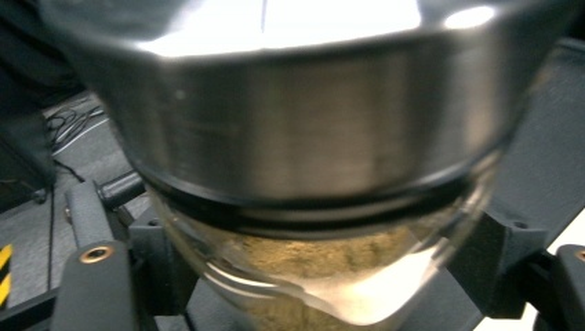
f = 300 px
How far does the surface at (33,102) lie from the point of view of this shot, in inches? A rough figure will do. 66
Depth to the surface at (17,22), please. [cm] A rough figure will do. 147
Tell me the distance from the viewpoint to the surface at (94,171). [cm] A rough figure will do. 144
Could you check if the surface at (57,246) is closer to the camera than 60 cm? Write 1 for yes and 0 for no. 0
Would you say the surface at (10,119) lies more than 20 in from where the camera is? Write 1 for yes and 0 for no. 1
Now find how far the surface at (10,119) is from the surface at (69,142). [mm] 318
